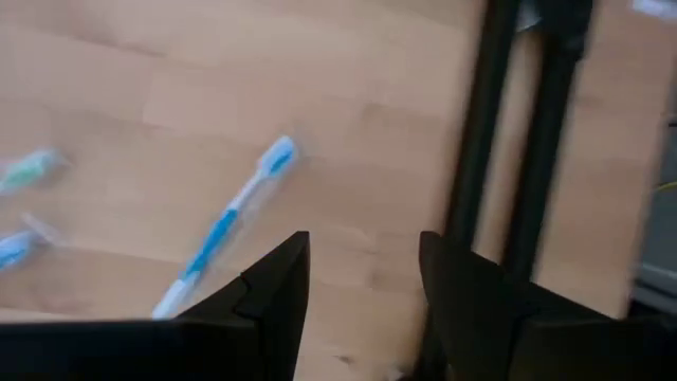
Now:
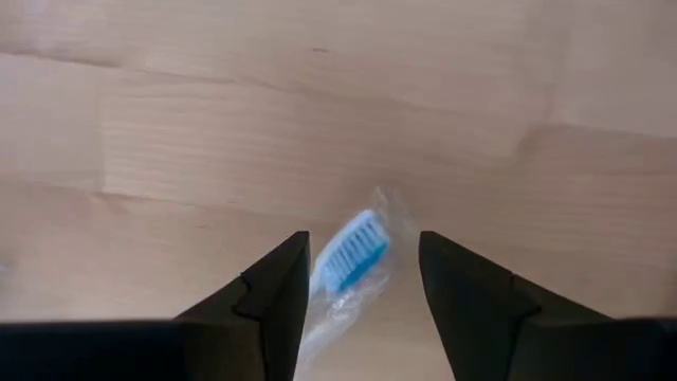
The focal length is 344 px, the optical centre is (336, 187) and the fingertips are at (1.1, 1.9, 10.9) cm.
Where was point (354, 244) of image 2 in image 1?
[278, 152]
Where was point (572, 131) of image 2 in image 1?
[386, 107]
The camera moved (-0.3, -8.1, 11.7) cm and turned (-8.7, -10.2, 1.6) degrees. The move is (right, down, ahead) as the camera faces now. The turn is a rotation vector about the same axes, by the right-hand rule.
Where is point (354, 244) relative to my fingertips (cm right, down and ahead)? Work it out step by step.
In image 1: (278, 152)
Lens distortion: small
Without the rotation = (278, 152) rotated by (8.7, 10.2, -1.6) degrees = (337, 100)
Disparity in y = 100 − 244 = -144 px
Pixels from centre = 100 − 187 = -87 px
Depth = (focal length × move down − pixels from centre × move ahead) / disparity = (344 × (-8.1) − (-87) × 11.7) / (-144) = (-2786.4 − (-1017.9)) / (-144) = -1768.5 / (-144) = 12.3 cm
Right of the camera = (x − centre x) × depth / focal length = (354 − 336) × 12.3 / 344 = 0.6 cm
Down from the camera = (y − centre y) × depth / focal length = (244 − 187) × 12.3 / 344 = 2.0 cm
From the fingertips = (right, down, depth) − fingertips = (0.6, 2.0, 12.3) − (1.1, 1.9, 10.9) = (-0.5, 0.1, 1.4) cm
If I closed now, would that point be between the fingertips? maybe
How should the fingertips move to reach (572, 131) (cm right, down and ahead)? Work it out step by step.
In image 1: (386, 107)
Lens distortion: small
Without the rotation = (386, 107) rotated by (8.7, 10.2, -1.6) degrees = (452, 42)
Disparity in x = 452 − 572 = -120 px
Pixels from centre = 452 − 336 = 116 px
Depth = (focal length × move right − pixels from centre × move ahead) / disparity = (344 × (-0.3) − 116 × 11.7) / (-120) = (-103.2 − 1357.2) / (-120) = -1460.4 / (-120) = 12.2 cm
Right of the camera = (x − centre x) × depth / focal length = (572 − 336) × 12.2 / 344 = 8.4 cm
Down from the camera = (y − centre y) × depth / focal length = (131 − 187) × 12.2 / 344 = -2.0 cm
From the fingertips = (right, down, depth) − fingertips = (8.4, -2.0, 12.2) − (1.1, 1.9, 10.9) = (7.3, -3.9, 1.3) cm
If I closed now, would that point be between the fingertips? no
